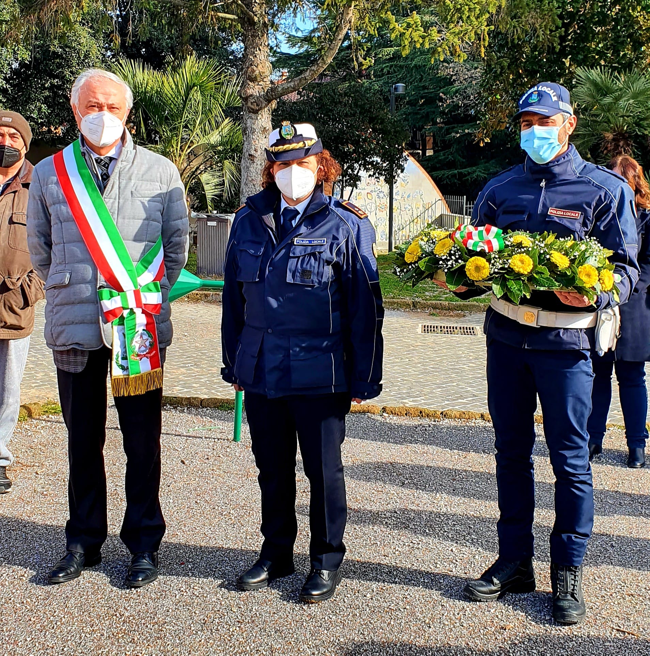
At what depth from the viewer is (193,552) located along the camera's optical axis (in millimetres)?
4105

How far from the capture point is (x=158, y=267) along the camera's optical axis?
149 inches

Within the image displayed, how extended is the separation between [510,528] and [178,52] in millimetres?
18503

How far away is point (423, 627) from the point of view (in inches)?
132

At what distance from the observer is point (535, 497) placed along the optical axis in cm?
497

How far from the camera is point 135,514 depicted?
3865 mm

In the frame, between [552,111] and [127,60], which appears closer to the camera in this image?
[552,111]

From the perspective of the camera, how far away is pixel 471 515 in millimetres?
4656

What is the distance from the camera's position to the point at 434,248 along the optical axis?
11.7 ft

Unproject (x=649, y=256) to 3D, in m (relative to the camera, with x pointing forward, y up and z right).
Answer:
(5.30, 0.48, 2.17)

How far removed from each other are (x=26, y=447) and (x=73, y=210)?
2.80 metres

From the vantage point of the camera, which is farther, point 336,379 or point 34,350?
point 34,350

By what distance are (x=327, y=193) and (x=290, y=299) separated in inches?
22.8

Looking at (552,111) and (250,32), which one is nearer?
(552,111)

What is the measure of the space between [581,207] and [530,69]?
1467 centimetres

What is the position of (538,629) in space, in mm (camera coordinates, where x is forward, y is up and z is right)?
(3348, -1279, 906)

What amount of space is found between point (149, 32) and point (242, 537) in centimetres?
2207

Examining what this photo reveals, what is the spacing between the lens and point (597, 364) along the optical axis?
5.59 m

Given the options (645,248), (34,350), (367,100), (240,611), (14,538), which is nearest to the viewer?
(240,611)

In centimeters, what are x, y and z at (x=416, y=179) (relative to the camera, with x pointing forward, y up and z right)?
(2781, 522, 321)

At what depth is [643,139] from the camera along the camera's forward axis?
14266mm

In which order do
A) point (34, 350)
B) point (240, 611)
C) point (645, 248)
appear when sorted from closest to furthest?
point (240, 611)
point (645, 248)
point (34, 350)

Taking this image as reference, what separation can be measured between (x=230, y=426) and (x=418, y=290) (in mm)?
8649
